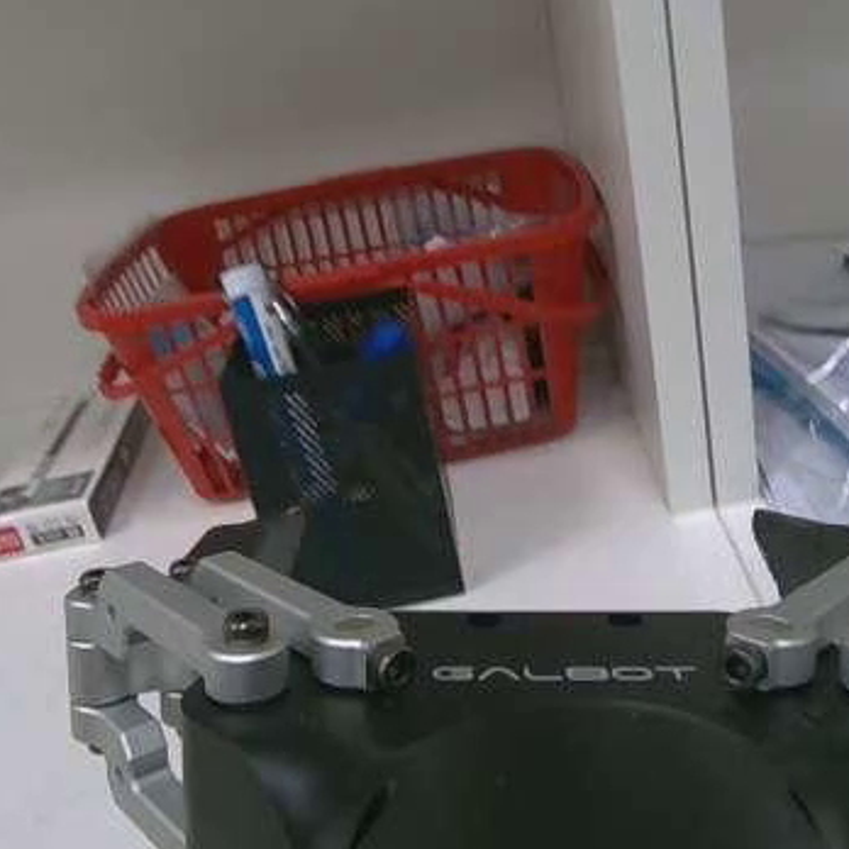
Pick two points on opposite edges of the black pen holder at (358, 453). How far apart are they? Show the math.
Real size ≈ 7.2 cm
Opposite edges: (244, 478), (435, 437)
Apparent size = √((435 - 244)² + (478 - 437)²) = 195 px
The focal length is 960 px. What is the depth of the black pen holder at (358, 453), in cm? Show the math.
Distance = focal length × real size / apparent size = 960 × 7.2 / 195 = 35.4 cm
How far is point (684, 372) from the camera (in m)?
0.38
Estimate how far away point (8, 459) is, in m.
0.57
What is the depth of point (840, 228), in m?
0.62
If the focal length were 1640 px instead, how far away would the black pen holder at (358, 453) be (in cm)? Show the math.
Distance = focal length × real size / apparent size = 1640 × 7.2 / 195 = 60.6 cm
